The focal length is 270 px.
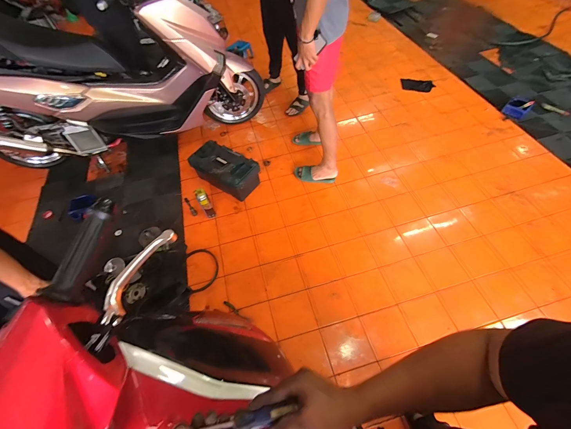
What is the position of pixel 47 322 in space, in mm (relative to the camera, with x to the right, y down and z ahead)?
(-247, 112, 284)

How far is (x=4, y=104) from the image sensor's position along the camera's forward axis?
159.9 cm

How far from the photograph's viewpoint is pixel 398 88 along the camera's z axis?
95.63 inches

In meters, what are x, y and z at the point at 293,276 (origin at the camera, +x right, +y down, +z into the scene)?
(0.045, 0.332, 1.460)

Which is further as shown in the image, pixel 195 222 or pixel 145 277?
pixel 195 222

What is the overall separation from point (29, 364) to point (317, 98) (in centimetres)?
150.9

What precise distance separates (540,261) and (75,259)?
1.849 meters

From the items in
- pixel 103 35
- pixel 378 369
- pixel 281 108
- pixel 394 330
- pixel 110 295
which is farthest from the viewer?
pixel 281 108

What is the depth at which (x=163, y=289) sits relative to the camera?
1502 millimetres

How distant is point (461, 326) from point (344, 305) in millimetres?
528

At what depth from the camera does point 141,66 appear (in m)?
1.940

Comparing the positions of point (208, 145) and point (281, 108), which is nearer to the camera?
point (208, 145)

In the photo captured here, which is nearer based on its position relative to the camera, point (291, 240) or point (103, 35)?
point (291, 240)

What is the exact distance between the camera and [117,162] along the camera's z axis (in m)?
2.102

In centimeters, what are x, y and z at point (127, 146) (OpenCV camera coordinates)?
(-122.7, -52.5, 212.1)

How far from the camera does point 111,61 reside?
163.5 cm

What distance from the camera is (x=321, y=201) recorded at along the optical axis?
5.765 ft

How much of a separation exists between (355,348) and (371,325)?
0.164 metres

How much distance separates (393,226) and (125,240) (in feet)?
5.424

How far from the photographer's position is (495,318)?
4.212 ft

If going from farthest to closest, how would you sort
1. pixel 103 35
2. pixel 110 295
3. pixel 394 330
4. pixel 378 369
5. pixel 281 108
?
1. pixel 281 108
2. pixel 103 35
3. pixel 394 330
4. pixel 378 369
5. pixel 110 295

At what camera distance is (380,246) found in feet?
5.174

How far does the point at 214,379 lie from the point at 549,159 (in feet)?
7.076
